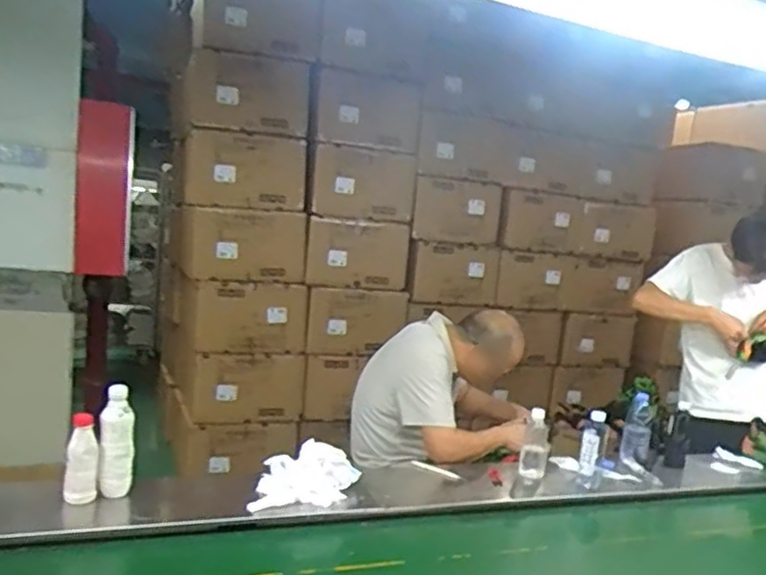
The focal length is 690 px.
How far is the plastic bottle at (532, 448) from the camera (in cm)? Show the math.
Opposite edges: (543, 408), (527, 480)
Physical size ≈ 17.9 cm
Size in pixels = √((543 − 527)² + (480 − 408)²) = 74 px
Depth = focal length × physical size / size in pixels = 690 × 17.9 / 74 = 166.9 cm
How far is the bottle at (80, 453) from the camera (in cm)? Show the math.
Opposite edges: (83, 412), (79, 505)
Physical size ≈ 17.1 cm
Size in pixels = √((83 − 79)² + (505 − 412)²) = 93 px
Depth = focal length × physical size / size in pixels = 690 × 17.1 / 93 = 126.9 cm
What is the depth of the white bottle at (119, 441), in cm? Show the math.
Opposite edges: (118, 383), (116, 499)
Physical size ≈ 21.7 cm
Size in pixels = √((118 − 116)² + (499 − 383)²) = 116 px
Depth = focal length × physical size / size in pixels = 690 × 21.7 / 116 = 129.1 cm
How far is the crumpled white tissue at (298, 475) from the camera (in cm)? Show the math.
Opposite edges: (257, 482), (361, 473)
Physical size ≈ 21.1 cm
Size in pixels = √((361 − 257)² + (482 − 473)²) = 104 px
Depth = focal length × physical size / size in pixels = 690 × 21.1 / 104 = 140.0 cm
